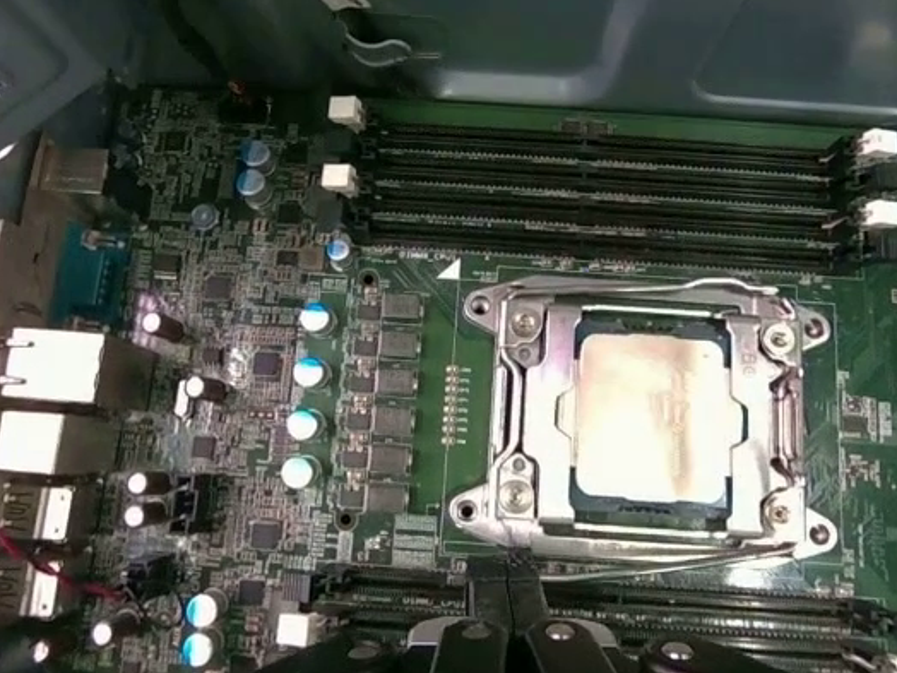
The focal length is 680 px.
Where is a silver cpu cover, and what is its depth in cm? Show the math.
Location: (646, 437)
Opposite edges: (642, 560), (647, 284)
Size in the image = √((647 − 642)² + (560 − 284)²) = 276 px
Physical size ≈ 7.4 cm
Distance from the camera = focal length × physical size / size in the image = 680 × 7.4 / 276 = 18.2 cm
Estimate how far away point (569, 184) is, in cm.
19.5
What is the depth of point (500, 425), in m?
0.182
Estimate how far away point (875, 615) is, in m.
0.167
